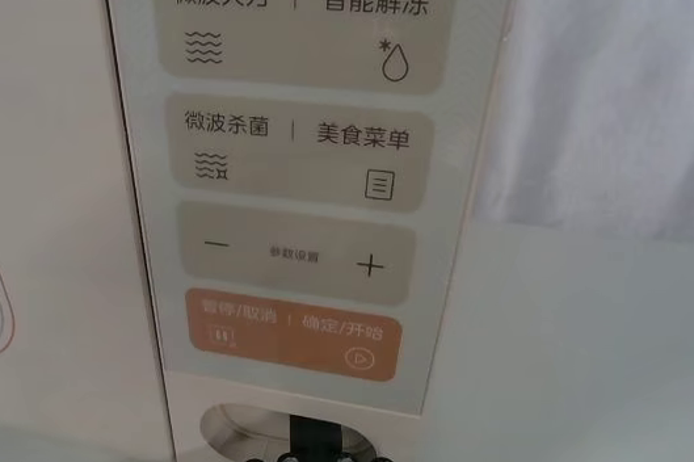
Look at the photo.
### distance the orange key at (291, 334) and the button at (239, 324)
1.5 centimetres

